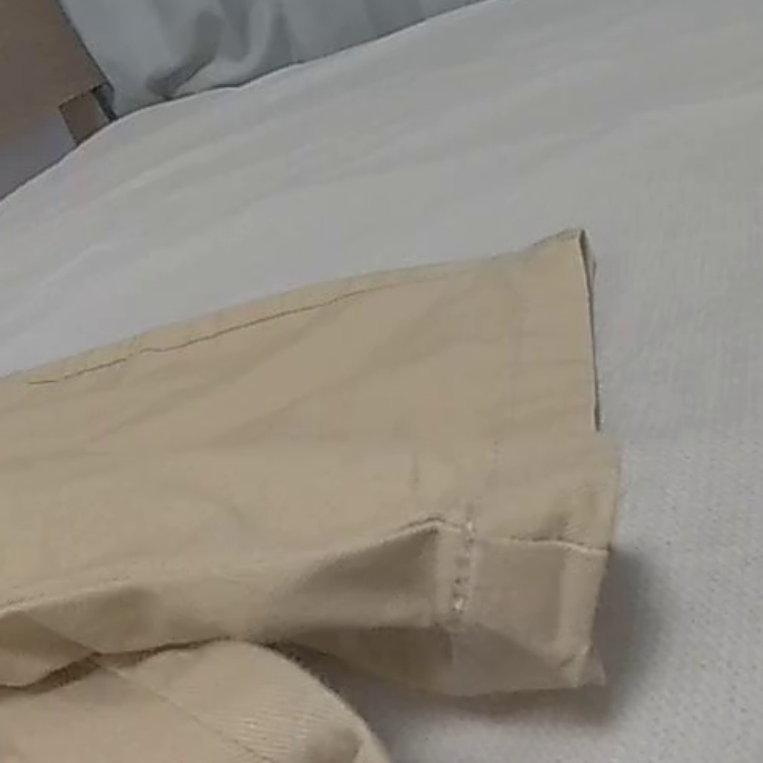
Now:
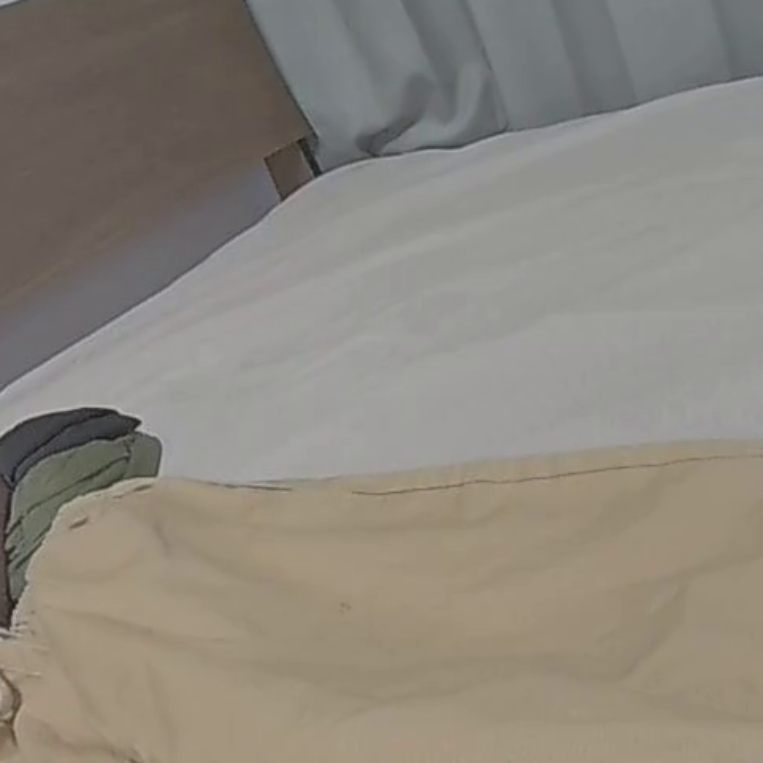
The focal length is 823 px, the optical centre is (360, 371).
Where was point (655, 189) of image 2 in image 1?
[413, 85]
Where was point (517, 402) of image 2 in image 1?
[213, 277]
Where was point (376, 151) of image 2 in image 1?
[170, 94]
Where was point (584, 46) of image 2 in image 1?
out of view
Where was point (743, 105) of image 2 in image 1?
[520, 11]
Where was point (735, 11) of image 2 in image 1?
out of view
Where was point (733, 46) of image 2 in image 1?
out of view
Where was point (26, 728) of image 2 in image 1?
out of view
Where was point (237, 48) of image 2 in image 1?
out of view
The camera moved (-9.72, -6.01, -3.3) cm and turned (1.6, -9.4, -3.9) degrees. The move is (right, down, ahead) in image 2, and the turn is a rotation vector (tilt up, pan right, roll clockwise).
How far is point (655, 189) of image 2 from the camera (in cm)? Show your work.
Match in image 1: (413, 85)
Lens distortion: too large to triangulate
Depth ≈ 74.6 cm
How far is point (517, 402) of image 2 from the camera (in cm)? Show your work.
Match in image 1: (213, 277)
Lens distortion: small
Corrected for the turn = (213, 277) rotated by (-1.6, 9.4, 3.9) degrees = (355, 296)
Disparity in x = 355 - 517 = -162 px
Pixels from centre = 355 - 360 = -5 px
Depth = (focal length * move right - pixels from centre * move ahead) / disparity = (823 * (-9.72) - (-5) * (-3.3)) / (-162) = (-7999.56 - 16.5) / (-162) = -8016.06 / (-162) = 49.5 cm
